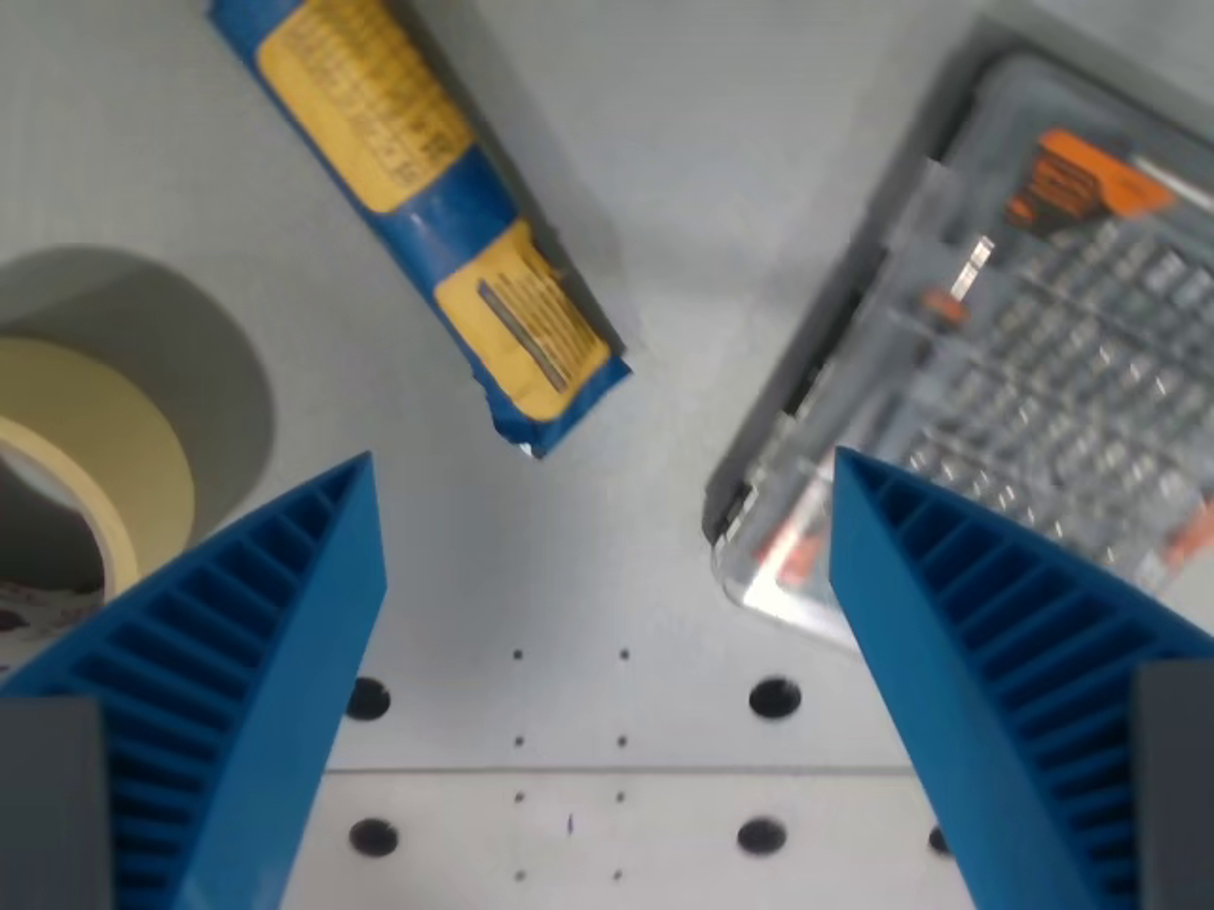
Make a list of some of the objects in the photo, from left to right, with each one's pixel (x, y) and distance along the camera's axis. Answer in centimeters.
- beige tape roll: [67, 414]; 30.9 cm
- blue and yellow packet: [365, 99]; 27.9 cm
- clear plastic case: [1032, 342]; 32.3 cm

